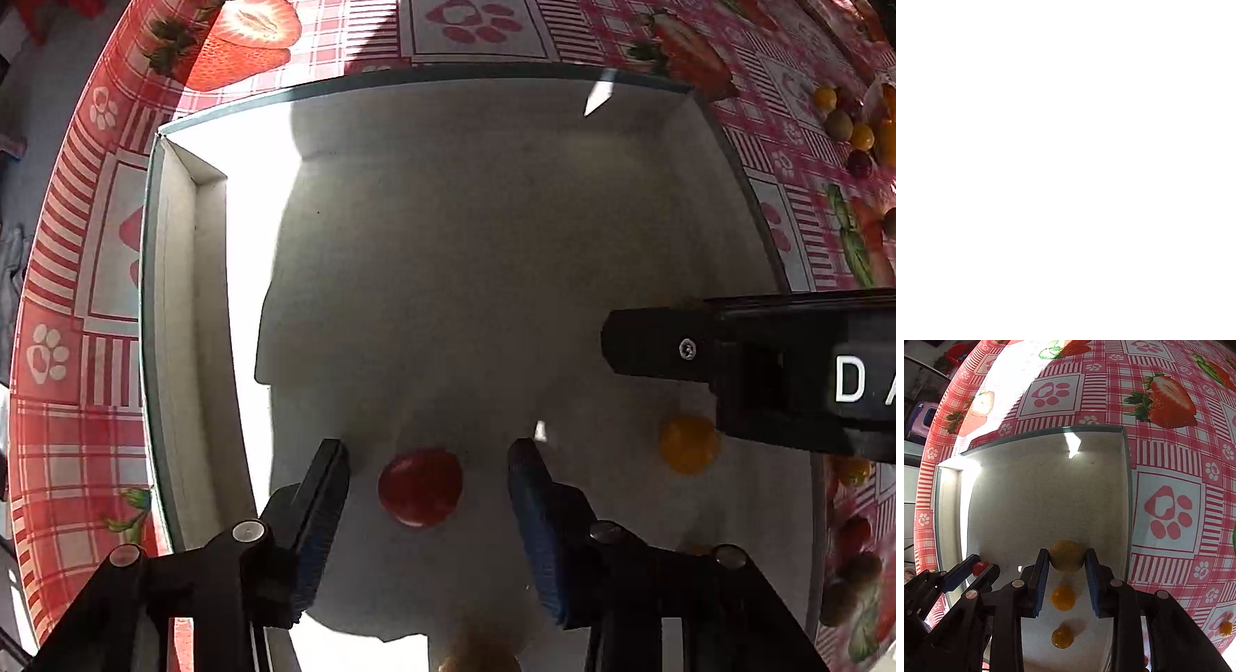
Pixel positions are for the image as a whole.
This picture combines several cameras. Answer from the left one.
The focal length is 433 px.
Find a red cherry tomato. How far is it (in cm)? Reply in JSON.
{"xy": [421, 487], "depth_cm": 11.1}
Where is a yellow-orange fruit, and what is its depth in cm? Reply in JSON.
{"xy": [690, 444], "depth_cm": 11.9}
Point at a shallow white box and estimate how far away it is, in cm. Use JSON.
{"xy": [187, 309], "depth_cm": 12.8}
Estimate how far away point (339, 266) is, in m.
0.14
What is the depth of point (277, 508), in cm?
8.7
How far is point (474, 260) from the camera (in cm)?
14.3
